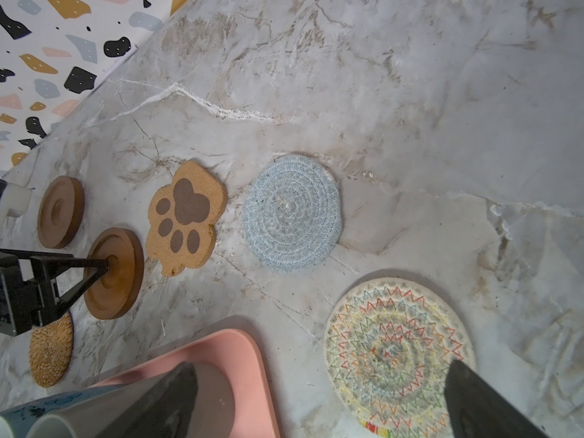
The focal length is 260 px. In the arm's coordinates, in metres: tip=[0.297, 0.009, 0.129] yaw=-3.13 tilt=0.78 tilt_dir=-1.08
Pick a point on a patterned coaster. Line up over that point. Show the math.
Patterned coaster: at (392, 355)
Where the gripper would land: (383, 330)
Offset right in the image ~ 0.006 m
Offset up in the image ~ -0.016 m
Image right, in the arm's axes = (cos(yaw), sin(yaw)) = (cos(-3.13), sin(-3.13)) = (-1.000, -0.012)
Image up, in the arm's axes = (-sin(yaw), cos(yaw)) = (0.012, -1.000)
Move = offset right * image right + offset up * image up = 0.006 * (-1.000, -0.012) + (-0.016) * (0.012, -1.000) = (-0.006, 0.016) m
Target = tip + move = (0.297, 0.009) + (-0.006, 0.016) = (0.291, 0.025) m
Distance to move = sqrt((-0.006)**2 + 0.016**2) = 0.017 m
Lined up before moving (within 0.02 m)? 0.017 < 0.02, so yes
